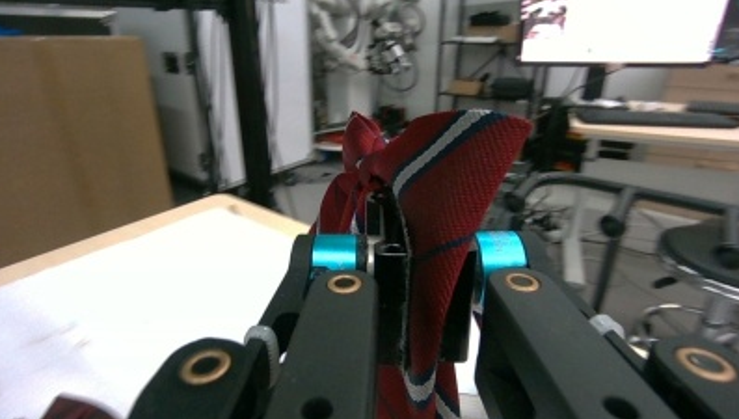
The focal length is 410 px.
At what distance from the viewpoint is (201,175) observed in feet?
7.00

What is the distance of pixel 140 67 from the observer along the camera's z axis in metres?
1.68

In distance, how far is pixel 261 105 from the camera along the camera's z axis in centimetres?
134.2

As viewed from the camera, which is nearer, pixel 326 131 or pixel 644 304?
pixel 644 304

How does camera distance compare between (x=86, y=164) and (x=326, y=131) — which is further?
(x=326, y=131)

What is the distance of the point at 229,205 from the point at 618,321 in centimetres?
133.9

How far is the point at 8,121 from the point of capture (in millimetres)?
1398

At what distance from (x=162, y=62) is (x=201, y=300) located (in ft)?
6.50

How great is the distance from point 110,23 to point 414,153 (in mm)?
2169

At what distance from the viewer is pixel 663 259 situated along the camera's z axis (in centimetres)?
99.8

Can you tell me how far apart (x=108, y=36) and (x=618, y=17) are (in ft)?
6.55

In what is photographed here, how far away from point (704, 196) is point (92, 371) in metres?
1.95

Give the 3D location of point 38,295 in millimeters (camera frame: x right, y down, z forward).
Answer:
(-367, 95, 442)

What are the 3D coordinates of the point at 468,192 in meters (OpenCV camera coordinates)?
(0.019, -0.003, 0.078)

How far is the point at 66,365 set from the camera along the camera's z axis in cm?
35.1

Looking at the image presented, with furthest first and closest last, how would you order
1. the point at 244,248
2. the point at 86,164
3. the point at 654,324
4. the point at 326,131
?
the point at 326,131
the point at 86,164
the point at 654,324
the point at 244,248

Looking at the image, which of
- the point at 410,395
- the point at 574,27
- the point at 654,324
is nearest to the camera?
the point at 410,395

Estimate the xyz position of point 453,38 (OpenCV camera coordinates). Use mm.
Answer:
(595, -1222, 2866)

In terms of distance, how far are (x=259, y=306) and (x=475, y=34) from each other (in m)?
2.90

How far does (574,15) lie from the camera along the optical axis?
138.2 centimetres

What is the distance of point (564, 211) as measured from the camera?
6.313ft

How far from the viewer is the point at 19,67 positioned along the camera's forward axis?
1381 millimetres
